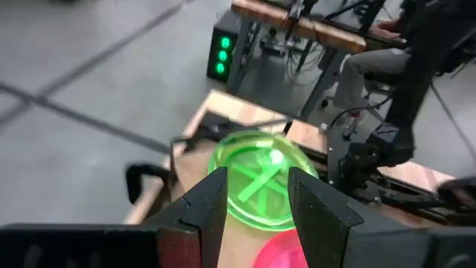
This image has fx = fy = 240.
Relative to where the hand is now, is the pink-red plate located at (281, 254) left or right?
right
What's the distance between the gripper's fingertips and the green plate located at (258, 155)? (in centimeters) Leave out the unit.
24.0
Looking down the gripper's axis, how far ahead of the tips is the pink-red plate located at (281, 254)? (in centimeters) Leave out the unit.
10.8
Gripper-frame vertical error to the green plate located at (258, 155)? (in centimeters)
down 9.1
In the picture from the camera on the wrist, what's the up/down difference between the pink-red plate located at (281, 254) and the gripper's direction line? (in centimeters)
down 15.7
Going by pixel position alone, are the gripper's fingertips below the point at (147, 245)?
no
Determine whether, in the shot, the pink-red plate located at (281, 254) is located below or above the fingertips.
below
